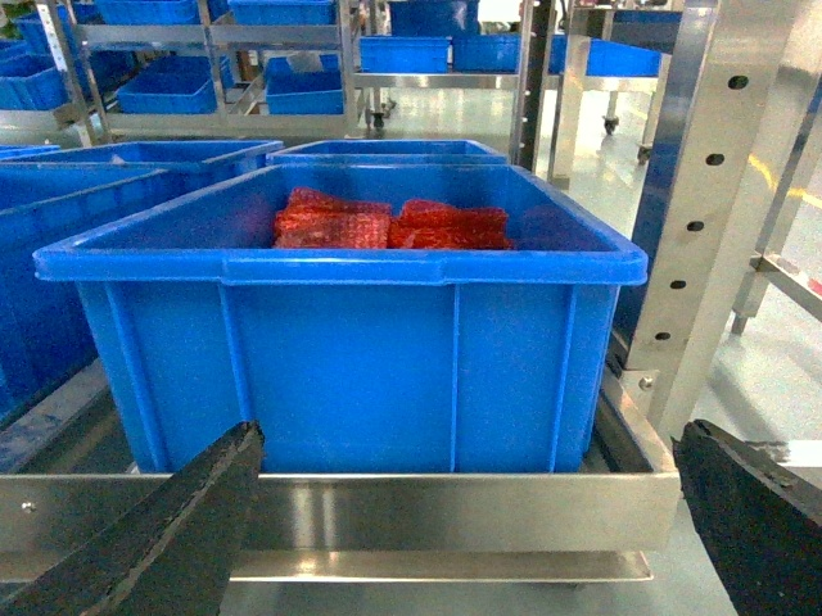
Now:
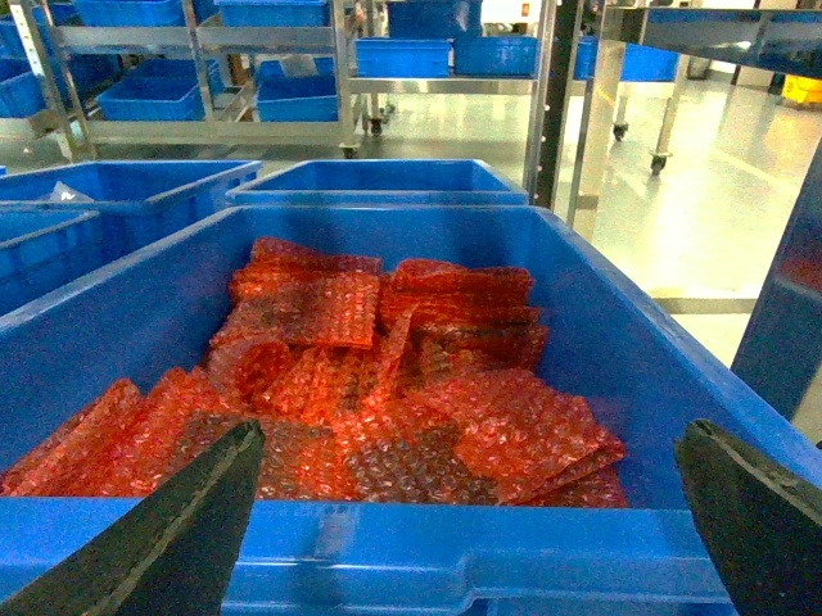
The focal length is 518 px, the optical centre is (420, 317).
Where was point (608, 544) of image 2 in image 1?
[510, 259]
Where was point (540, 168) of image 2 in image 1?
[522, 144]
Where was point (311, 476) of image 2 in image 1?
hidden
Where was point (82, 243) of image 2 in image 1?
[155, 193]
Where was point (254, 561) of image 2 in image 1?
[346, 261]
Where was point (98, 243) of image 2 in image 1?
[165, 194]
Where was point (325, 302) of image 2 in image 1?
[349, 230]
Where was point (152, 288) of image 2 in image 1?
[228, 209]
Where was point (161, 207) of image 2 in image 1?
[211, 169]
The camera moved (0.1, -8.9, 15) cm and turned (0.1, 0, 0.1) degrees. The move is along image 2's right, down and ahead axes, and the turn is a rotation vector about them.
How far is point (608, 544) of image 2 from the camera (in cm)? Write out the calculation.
Match in image 1: (510, 259)
Lens distortion: small
Without the rotation = (510, 259) rotated by (-0.1, 0, -0.1) degrees = (510, 260)
Parallax in y = 260 − 544 = -284 px
Pixels from centre = 260 − 317 = -57 px
Depth = (focal length × move down − pixels from centre × move ahead) ÷ parallax = (518 × (-8.9) − (-57) × 15) ÷ (-284) = (-4610.2 − (-855)) ÷ (-284) = -3755.2 ÷ (-284) = 13.2 cm
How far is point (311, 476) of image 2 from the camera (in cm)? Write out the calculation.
Match in image 1: hidden, so can't triangulate
Estimated depth ≈ 27.0 cm
